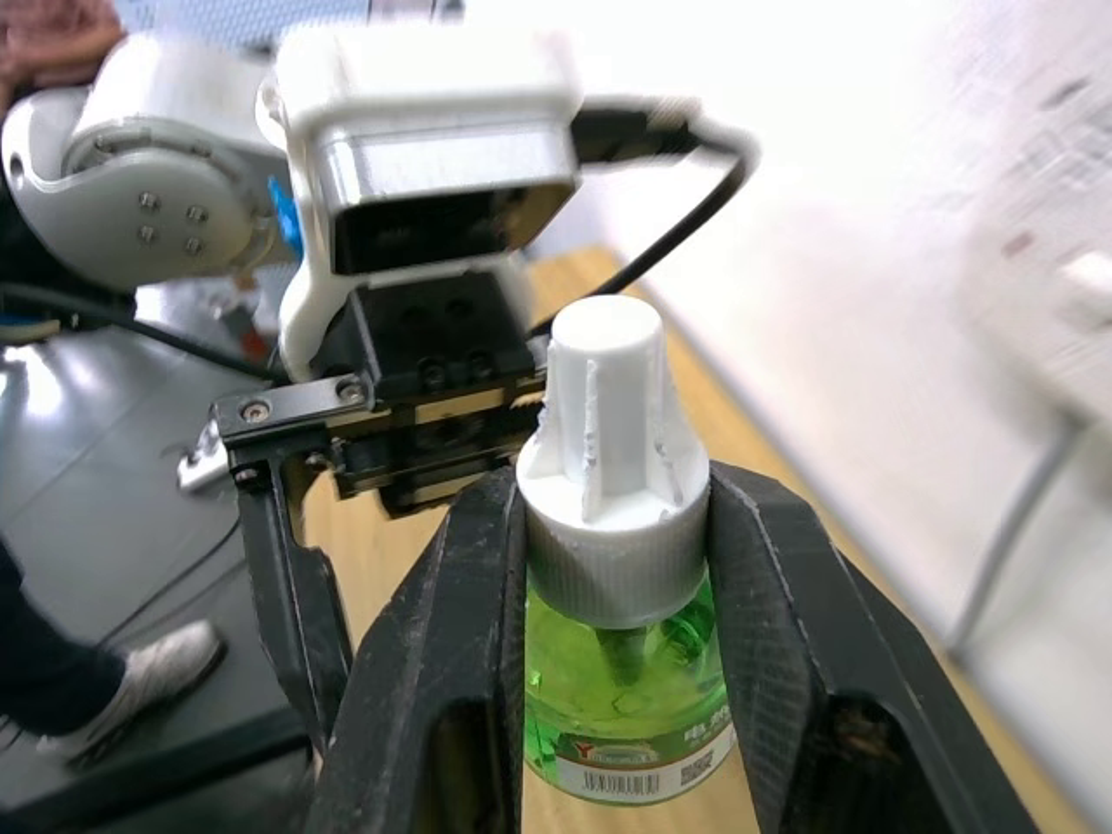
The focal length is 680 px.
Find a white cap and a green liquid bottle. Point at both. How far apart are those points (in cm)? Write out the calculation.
White cap: pixel (612, 468), depth ≈ 8.2 cm
Green liquid bottle: pixel (628, 711), depth ≈ 9.7 cm
Difference across the image ≈ 3.7 cm
Depth difference = 9.7 - 8.2 = 1.5 cm
Straight-line distance = √(difference across the image² + depth difference²) = √(3.7² + 1.5²) = 4.0 cm
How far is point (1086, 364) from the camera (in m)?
0.170
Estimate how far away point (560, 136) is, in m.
0.103
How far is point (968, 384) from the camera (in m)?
0.249
